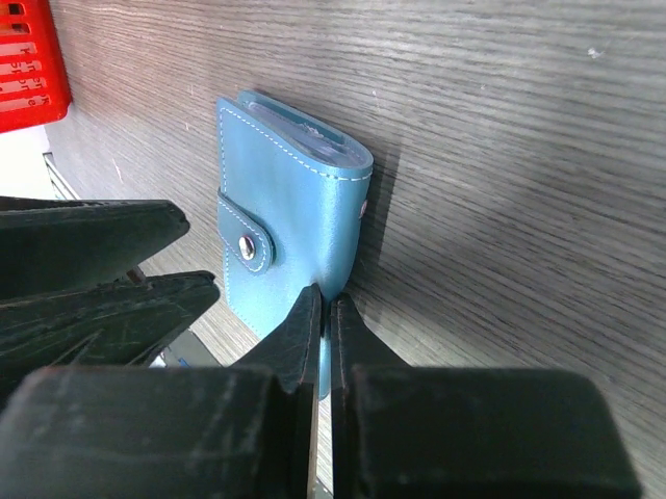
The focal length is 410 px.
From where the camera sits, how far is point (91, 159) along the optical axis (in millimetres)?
403

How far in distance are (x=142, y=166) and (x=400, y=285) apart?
0.24 metres

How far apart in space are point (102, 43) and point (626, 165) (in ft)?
1.04

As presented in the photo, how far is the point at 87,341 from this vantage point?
118mm

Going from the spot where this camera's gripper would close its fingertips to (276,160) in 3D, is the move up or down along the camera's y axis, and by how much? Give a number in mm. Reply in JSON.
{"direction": "up", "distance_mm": 46}

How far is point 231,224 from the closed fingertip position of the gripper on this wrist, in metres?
0.05

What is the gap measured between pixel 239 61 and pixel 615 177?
13.8cm

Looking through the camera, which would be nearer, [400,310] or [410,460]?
[410,460]

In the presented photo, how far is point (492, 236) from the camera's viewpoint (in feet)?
0.34

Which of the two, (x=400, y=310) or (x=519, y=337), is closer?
(x=519, y=337)

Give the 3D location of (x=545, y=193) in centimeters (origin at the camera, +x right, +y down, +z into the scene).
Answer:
(4.7, -1.2, 9.0)

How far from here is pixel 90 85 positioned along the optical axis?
0.33m

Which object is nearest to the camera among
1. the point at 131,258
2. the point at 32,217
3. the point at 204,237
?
the point at 32,217

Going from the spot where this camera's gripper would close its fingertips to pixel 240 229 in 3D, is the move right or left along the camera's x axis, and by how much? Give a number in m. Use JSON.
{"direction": "left", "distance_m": 0.034}

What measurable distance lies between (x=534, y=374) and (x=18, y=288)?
0.536ft

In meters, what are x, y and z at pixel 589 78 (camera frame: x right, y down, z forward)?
(0.049, -0.033, 0.077)

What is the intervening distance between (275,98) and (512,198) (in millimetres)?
96

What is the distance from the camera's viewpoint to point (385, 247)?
0.436 ft

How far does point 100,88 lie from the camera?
31.0cm

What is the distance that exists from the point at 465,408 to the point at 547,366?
0.09 meters

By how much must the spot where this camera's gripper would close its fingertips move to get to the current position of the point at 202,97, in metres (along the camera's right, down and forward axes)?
(-0.060, -0.091, 0.044)

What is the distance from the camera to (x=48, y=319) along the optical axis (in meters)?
0.11

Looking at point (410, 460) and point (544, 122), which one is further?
point (544, 122)

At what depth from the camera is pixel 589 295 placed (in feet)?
0.29

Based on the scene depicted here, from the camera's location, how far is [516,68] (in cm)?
8.7

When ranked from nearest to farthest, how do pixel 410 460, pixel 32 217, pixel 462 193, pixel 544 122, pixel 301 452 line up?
pixel 410 460 → pixel 301 452 → pixel 544 122 → pixel 462 193 → pixel 32 217

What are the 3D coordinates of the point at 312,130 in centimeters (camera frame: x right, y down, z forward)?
(-0.7, -3.8, 13.2)
